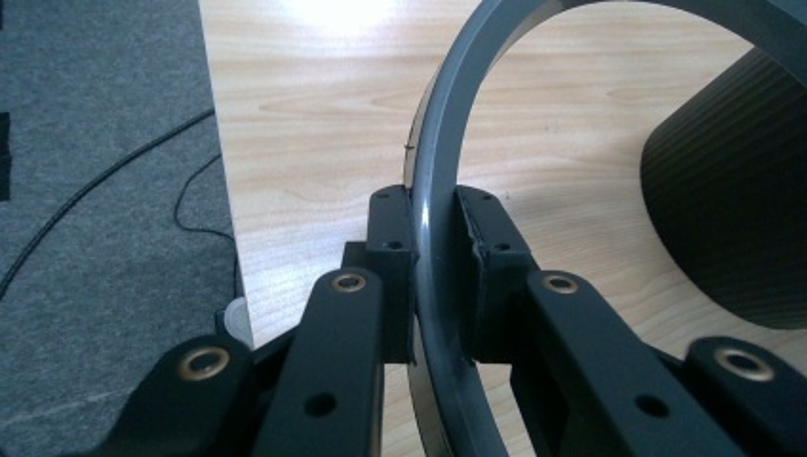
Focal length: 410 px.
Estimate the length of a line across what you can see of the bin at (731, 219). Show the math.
True size ≈ 16.8 cm
Edges: (723, 73), (723, 307)
Size in the image = 307 − 73 = 234 px
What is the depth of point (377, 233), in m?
0.085
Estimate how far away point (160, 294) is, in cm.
77.7
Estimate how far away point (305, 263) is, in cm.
23.8
